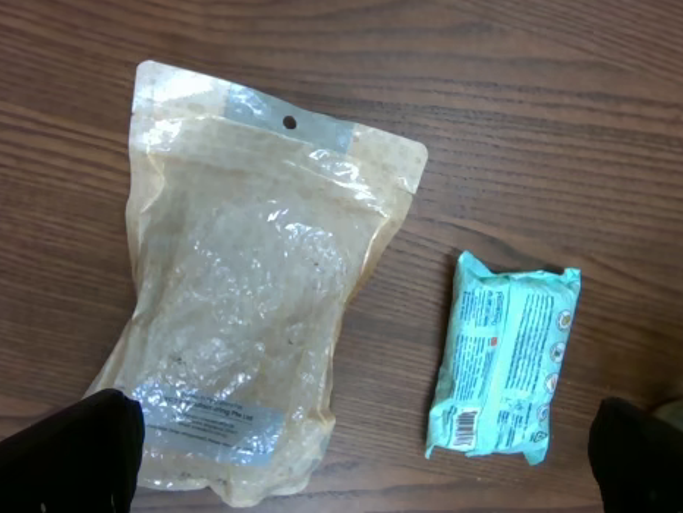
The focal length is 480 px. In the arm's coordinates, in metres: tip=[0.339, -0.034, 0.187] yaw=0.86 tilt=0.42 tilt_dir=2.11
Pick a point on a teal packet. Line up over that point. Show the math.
Teal packet: pixel (513, 307)
Where the gripper would land: (315, 296)
Gap right in the image ~ 0.115 m
Gap up in the image ~ -0.008 m
Image right, in the arm's axes = (cos(yaw), sin(yaw)) = (cos(0.86), sin(0.86)) = (0.652, 0.758)
Image up, in the arm's axes = (-sin(yaw), cos(yaw)) = (-0.758, 0.652)
Move = gap right * image right + gap up * image up = 0.115 * (0.652, 0.758) + (-0.008) * (-0.758, 0.652) = (0.081, 0.082) m
Goal = tip + move = (0.339, -0.034) + (0.081, 0.082) = (0.420, 0.048) m
Length of the move = sqrt(0.081**2 + 0.082**2) = 0.115 m
Lined up to begin with (within 0.02 m)? 0.115 >= 0.02, so no
